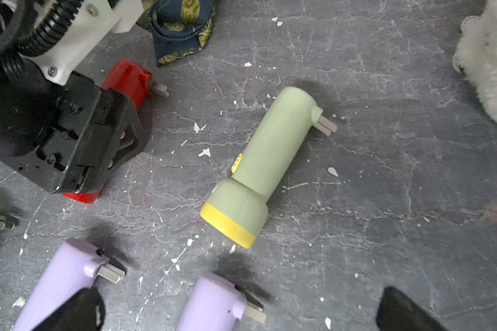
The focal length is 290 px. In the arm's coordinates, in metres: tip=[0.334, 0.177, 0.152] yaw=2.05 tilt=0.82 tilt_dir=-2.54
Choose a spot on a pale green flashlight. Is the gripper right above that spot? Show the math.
Pale green flashlight: pixel (261, 164)
Where the gripper would land: (268, 271)
Gap right in the image ~ -0.001 m
Gap up in the image ~ 0.070 m
Image right, in the arm's axes = (cos(yaw), sin(yaw)) = (cos(2.05), sin(2.05)) = (-0.461, 0.887)
Image up, in the arm's axes = (-sin(yaw), cos(yaw)) = (-0.887, -0.461)
Move = gap right * image right + gap up * image up = -0.001 * (-0.461, 0.887) + 0.070 * (-0.887, -0.461) = (-0.062, -0.033) m
New position = tip + move = (0.334, 0.177) + (-0.062, -0.033) = (0.272, 0.144) m
Distance to move = sqrt((-0.062)**2 + (-0.033)**2) = 0.070 m
Lined up (within 0.02 m)? 0.070 >= 0.02, so no
